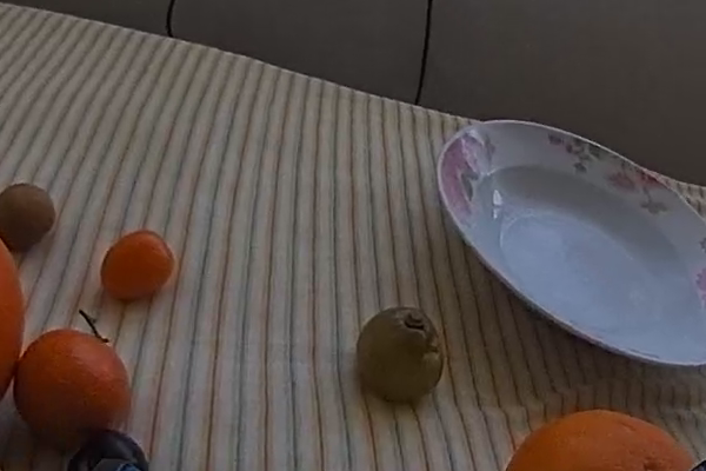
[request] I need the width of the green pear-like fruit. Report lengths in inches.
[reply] roughly 1.3 inches
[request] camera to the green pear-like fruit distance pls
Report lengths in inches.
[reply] roughly 10.0 inches
